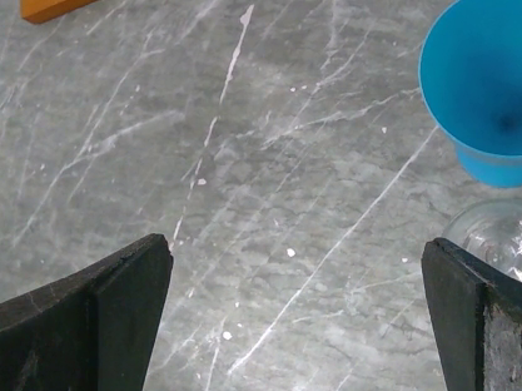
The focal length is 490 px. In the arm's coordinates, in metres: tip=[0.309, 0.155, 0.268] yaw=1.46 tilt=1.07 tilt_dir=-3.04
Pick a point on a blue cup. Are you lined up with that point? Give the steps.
Blue cup: pixel (515, 62)
Spot straight below the gripper: (425, 251)
Offset right in the picture ~ 0.069 m
Offset up in the picture ~ 0.109 m
Picture right, in the arm's axes = (cos(yaw), sin(yaw)) = (cos(1.46), sin(1.46)) = (0.111, 0.994)
Picture up, in the arm's axes = (-sin(yaw), cos(yaw)) = (-0.994, 0.111)
Move = offset right * picture right + offset up * picture up = 0.069 * (0.111, 0.994) + 0.109 * (-0.994, 0.111) = (-0.101, 0.081) m
Goal = tip + move = (0.309, 0.155) + (-0.101, 0.081) = (0.208, 0.236) m
Length of the move = sqrt((-0.101)**2 + 0.081**2) = 0.129 m
Lined up (within 0.02 m)? 0.129 >= 0.02, so no
